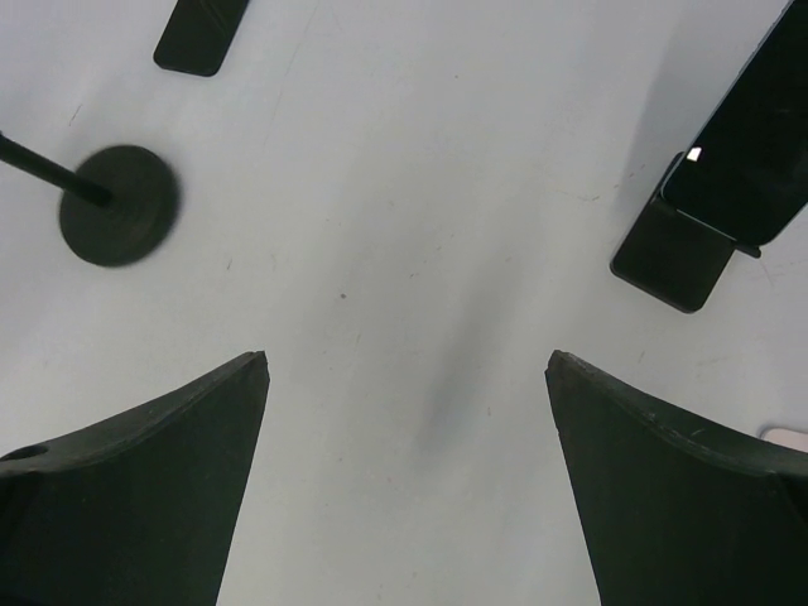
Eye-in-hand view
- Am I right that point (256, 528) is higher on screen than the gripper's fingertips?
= no
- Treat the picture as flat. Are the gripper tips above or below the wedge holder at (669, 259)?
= below
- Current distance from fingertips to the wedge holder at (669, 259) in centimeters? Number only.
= 29.4
